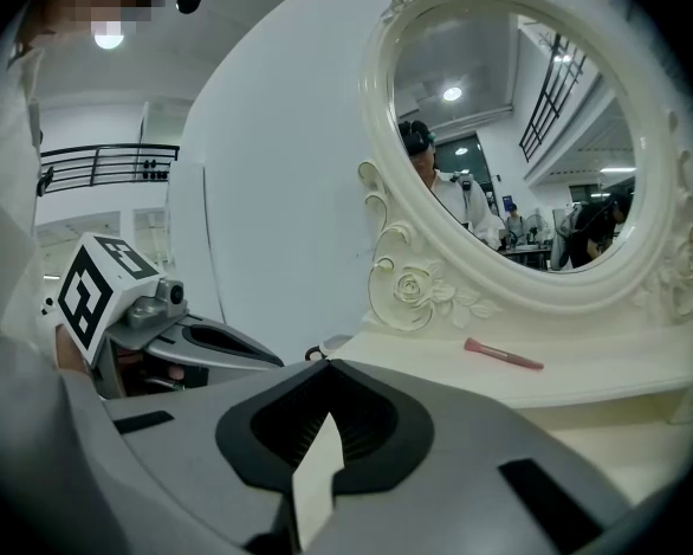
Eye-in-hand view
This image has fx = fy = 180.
**Question:** What's the range from the camera to the spot at pixel (478, 130)? Answer in inches.
**Answer:** about 8.8 inches

**Question:** Measure the spot at pixel (478, 130) to the spot at pixel (397, 320), straight line. Answer in inches.
**Answer:** about 14.8 inches

**Question:** Give me the depth of the spot at pixel (379, 223). Answer in inches.
**Answer:** about 12.0 inches

